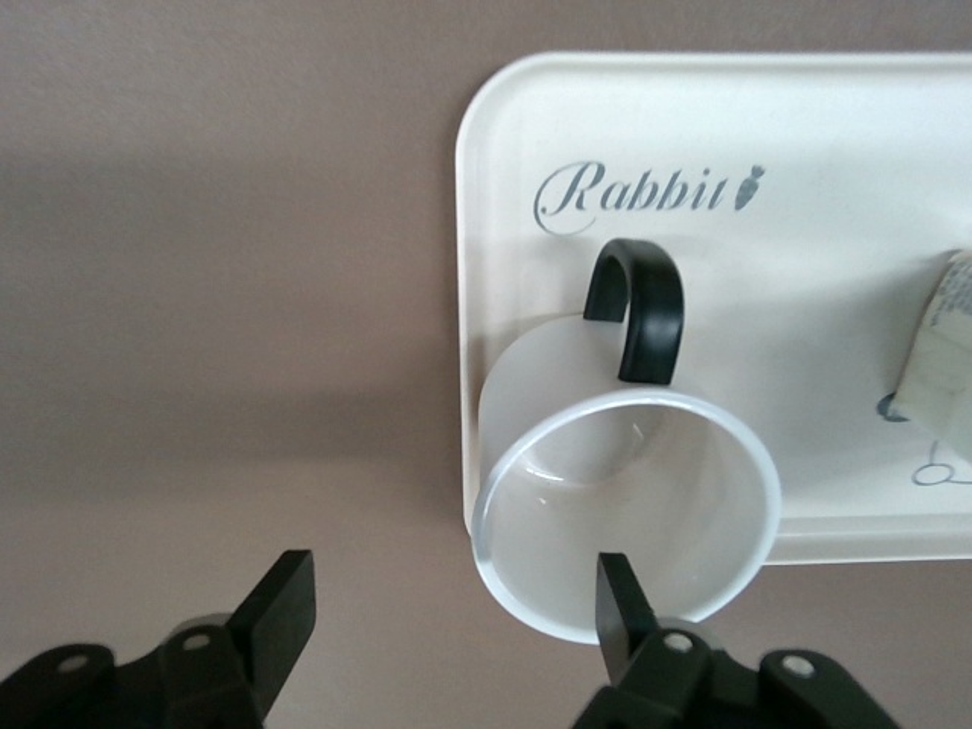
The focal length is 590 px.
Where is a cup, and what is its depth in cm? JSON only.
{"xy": [605, 456], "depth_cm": 26.9}
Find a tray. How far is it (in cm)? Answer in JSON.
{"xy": [801, 183], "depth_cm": 22.5}
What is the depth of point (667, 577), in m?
0.214
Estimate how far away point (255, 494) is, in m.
0.275
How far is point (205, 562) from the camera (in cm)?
29.0
